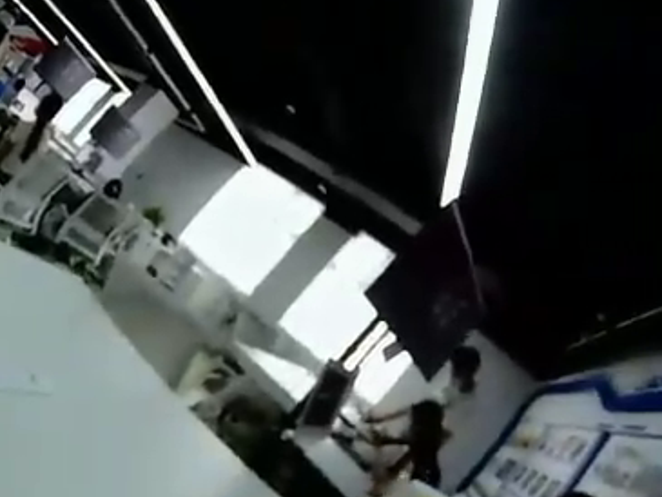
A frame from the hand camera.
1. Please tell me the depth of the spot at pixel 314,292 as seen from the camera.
5.044 m
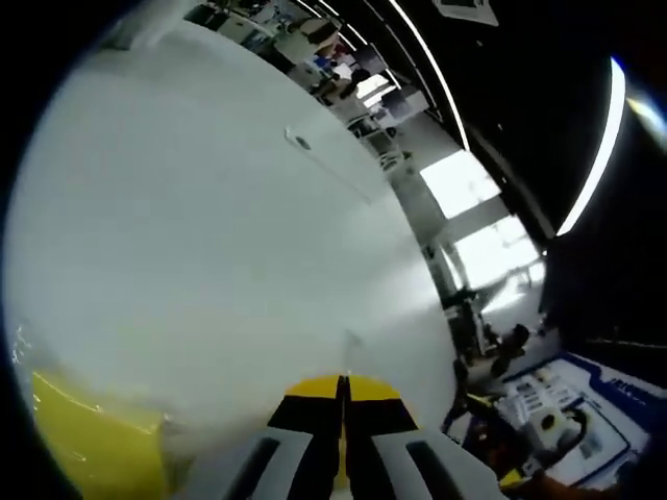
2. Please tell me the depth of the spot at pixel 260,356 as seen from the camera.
0.147 m
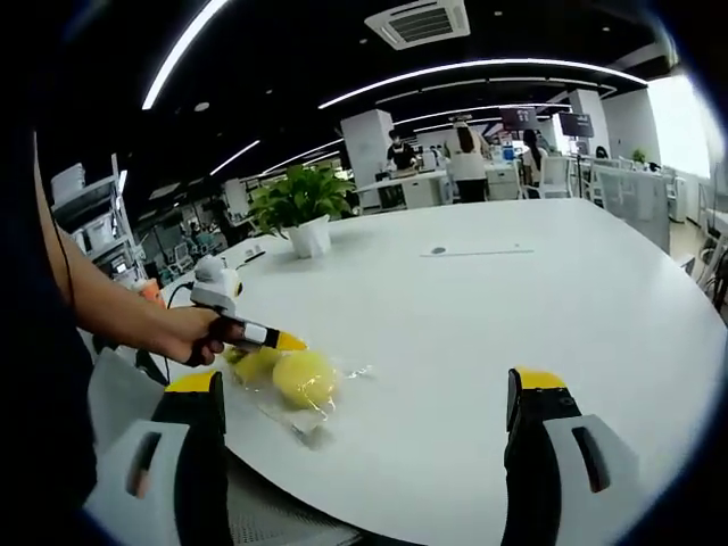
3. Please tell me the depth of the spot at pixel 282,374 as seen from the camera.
0.272 m
